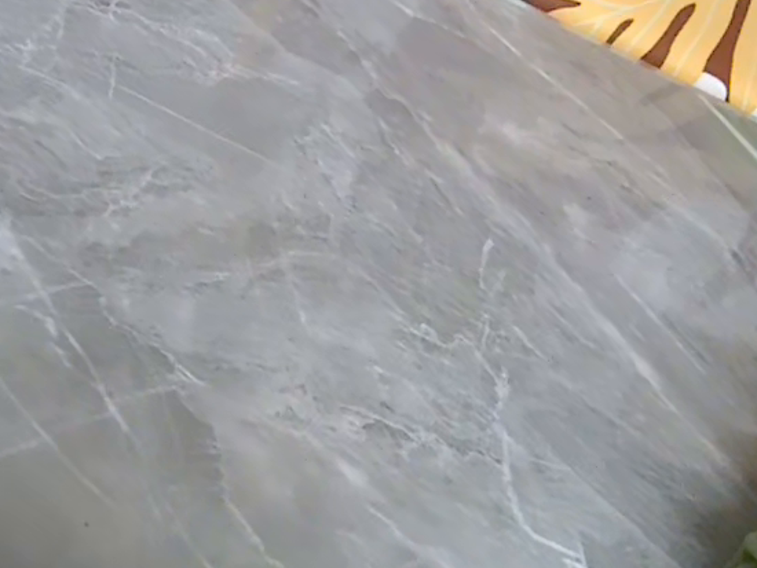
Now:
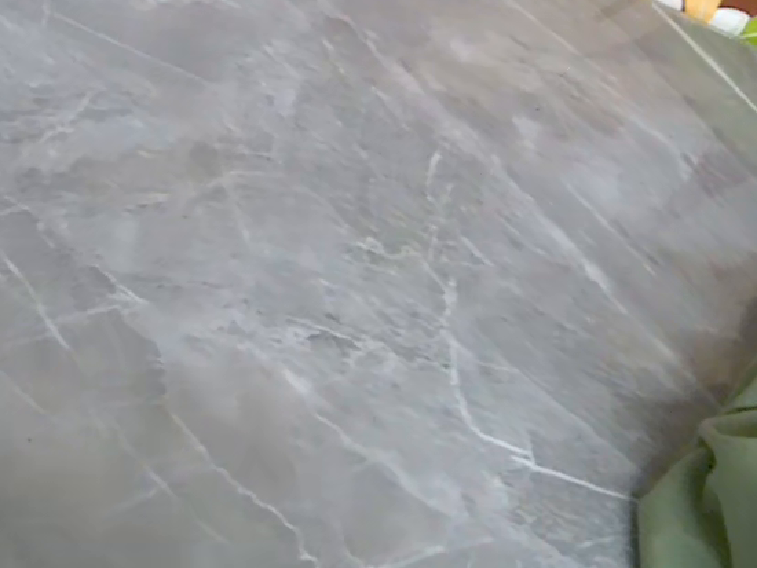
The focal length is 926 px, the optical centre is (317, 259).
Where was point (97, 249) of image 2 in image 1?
[156, 327]
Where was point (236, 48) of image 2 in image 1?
[295, 127]
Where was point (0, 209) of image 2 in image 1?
[64, 283]
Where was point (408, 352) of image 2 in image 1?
[460, 445]
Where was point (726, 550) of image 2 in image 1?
out of view
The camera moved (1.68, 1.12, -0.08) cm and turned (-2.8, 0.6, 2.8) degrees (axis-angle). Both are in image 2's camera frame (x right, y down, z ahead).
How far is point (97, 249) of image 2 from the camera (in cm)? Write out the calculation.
In image 1: (156, 327)
Lens distortion: small
With the camera's turn undone = (156, 327) rotated by (2.8, -0.6, -2.8) degrees = (149, 290)
Parallax in x = 149 − 97 = 52 px
Pixels from centre = 149 − 317 = -168 px
Depth = (focal length × move right − pixels from centre × move ahead) / parallax = (926 × 1.68 − (-168) × (-0.08)) / 52 = (1555.68 − 13.44) / 52 = 1542.24 / 52 = 29.7 cm
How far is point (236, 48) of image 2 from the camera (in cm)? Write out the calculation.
In image 1: (295, 127)
Lens distortion: small, but non-square pixels can throw off triangulation
Depth by eye ≈ 37.0 cm
